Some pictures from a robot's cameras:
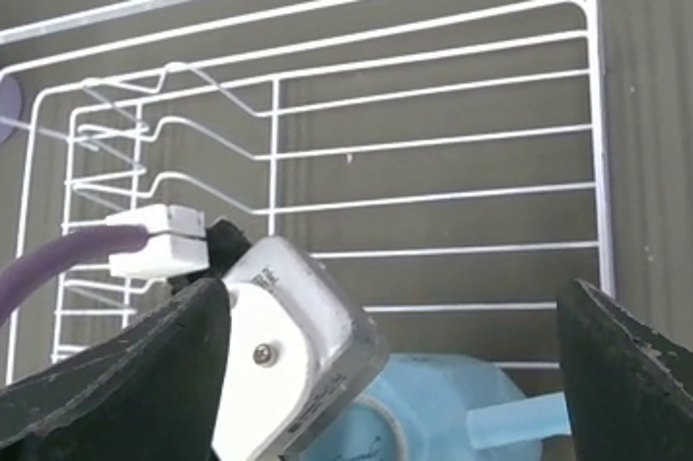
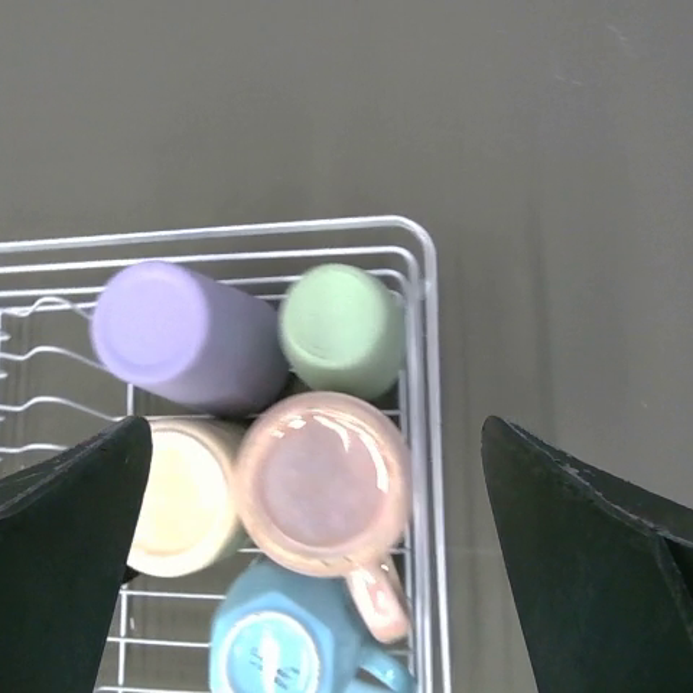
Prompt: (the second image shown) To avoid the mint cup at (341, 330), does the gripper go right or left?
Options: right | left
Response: left

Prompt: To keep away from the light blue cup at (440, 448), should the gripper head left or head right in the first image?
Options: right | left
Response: left

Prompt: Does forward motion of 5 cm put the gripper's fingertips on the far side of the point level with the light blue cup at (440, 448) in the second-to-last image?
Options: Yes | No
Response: Yes

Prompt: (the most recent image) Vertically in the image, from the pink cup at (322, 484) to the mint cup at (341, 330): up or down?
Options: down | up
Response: up

